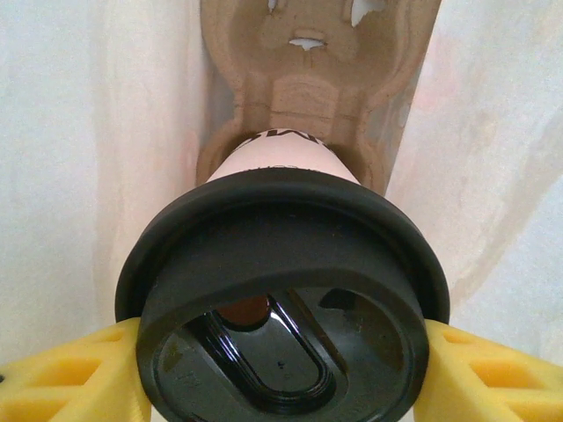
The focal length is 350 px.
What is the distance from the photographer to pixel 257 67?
16.9cm

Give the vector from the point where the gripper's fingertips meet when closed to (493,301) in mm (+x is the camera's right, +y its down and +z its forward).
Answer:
(157, 31, 158)

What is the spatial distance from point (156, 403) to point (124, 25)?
17.4 centimetres

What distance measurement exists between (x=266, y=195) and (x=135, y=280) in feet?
0.14

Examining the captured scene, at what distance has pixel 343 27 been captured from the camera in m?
0.16

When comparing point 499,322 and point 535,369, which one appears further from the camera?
point 499,322

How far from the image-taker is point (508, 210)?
21.7 centimetres

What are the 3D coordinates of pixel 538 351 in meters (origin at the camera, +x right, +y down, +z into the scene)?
(0.208, 0.111, 0.273)

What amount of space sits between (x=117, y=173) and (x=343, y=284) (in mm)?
184

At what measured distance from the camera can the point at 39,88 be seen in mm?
188

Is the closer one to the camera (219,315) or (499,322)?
(219,315)

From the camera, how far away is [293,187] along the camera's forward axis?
7.7 cm

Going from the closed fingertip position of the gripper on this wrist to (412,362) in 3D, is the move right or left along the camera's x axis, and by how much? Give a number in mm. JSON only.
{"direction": "right", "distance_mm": 29}

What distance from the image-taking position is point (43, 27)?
17.5cm

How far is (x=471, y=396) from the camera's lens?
0.06 m

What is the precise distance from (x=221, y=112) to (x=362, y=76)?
77 millimetres

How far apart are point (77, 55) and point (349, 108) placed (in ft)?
0.47

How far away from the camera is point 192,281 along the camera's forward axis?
0.234 ft

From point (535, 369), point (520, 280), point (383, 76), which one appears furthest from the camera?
point (520, 280)

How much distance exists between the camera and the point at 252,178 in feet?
0.26

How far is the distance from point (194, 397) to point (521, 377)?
0.234 ft

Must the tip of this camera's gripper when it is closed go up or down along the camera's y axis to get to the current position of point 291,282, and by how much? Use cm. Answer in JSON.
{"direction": "up", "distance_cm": 2.1}

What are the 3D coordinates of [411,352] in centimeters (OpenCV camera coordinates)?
(2.9, 3.1, 7.6)

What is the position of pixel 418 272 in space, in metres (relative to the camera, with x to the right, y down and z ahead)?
(0.036, 0.015, 0.087)

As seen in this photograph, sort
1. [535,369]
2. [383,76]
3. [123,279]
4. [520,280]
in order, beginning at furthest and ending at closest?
[520,280], [383,76], [123,279], [535,369]

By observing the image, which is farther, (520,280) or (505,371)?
(520,280)

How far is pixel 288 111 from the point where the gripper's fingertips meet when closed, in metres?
0.12
